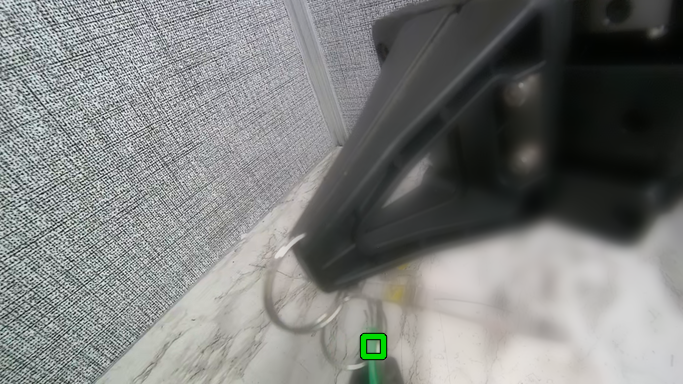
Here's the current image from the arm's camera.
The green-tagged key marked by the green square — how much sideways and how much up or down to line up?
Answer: Translate 0.0 inches right and 0.4 inches up.
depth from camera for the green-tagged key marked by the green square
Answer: Maybe 3.6 inches.
